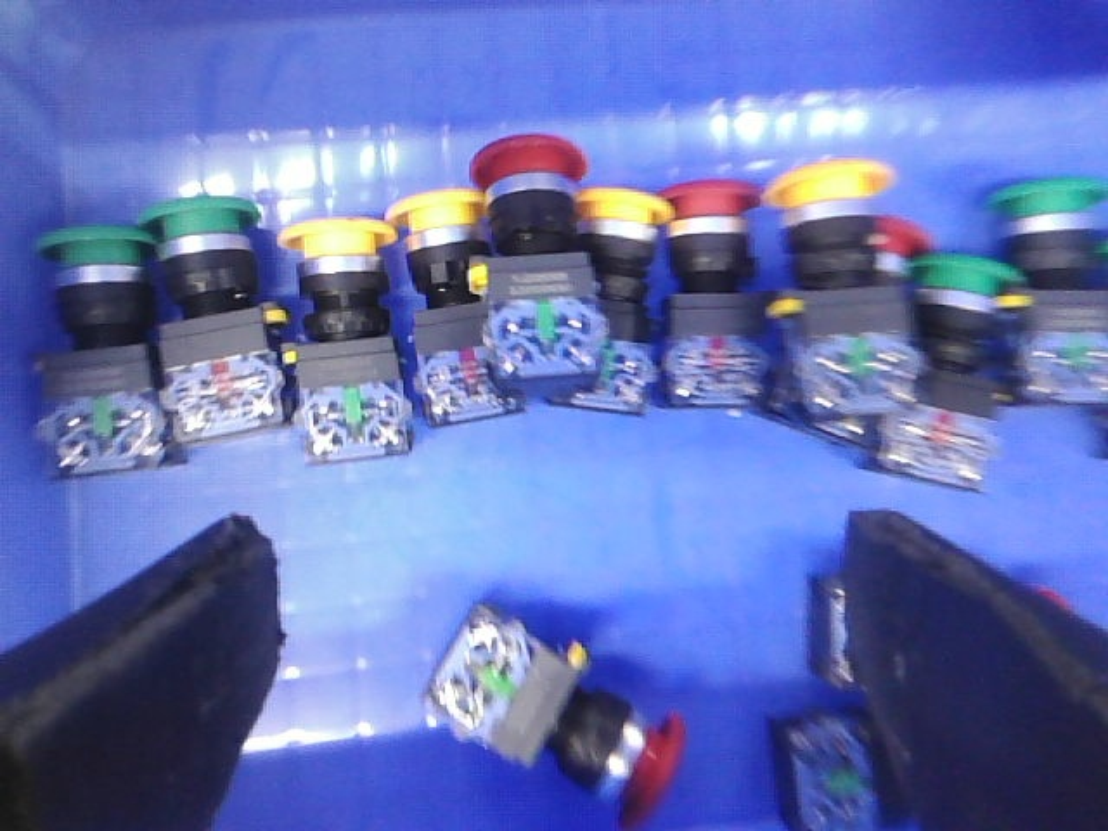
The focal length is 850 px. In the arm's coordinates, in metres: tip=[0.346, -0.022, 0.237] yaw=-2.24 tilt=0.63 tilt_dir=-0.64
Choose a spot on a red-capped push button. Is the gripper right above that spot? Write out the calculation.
Red-capped push button: at (554, 703)
Going straight down, the gripper lands at: (545, 620)
Offset right in the picture ~ 0.003 m
Offset up in the picture ~ -0.025 m
Picture right, in the arm's axes = (cos(yaw), sin(yaw)) = (cos(-2.24), sin(-2.24)) = (-0.620, -0.784)
Picture up, in the arm's axes = (-sin(yaw), cos(yaw)) = (0.784, -0.620)
Move = offset right * picture right + offset up * picture up = 0.003 * (-0.620, -0.784) + (-0.025) * (0.784, -0.620) = (-0.021, 0.013) m
Goal = tip + move = (0.346, -0.022) + (-0.021, 0.013) = (0.325, -0.009) m
Distance to move = sqrt((-0.021)**2 + 0.013**2) = 0.025 m
Lined up (within 0.02 m)? 0.025 >= 0.02, so no
